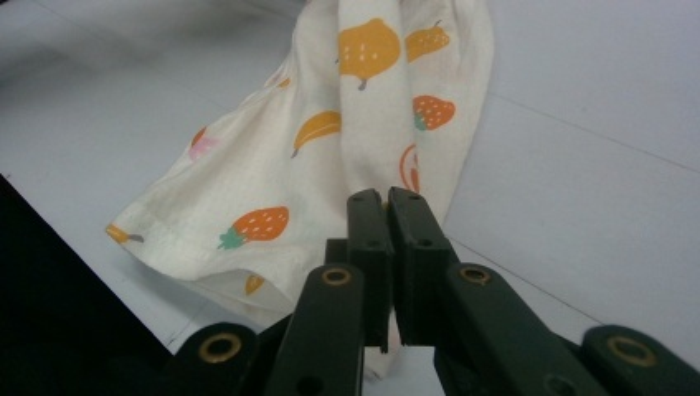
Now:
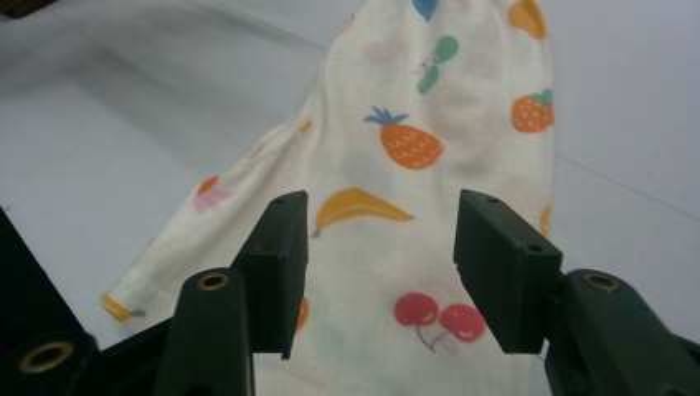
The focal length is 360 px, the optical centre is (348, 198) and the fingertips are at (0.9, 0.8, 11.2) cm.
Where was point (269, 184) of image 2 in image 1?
[255, 132]
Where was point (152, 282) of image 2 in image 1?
[148, 211]
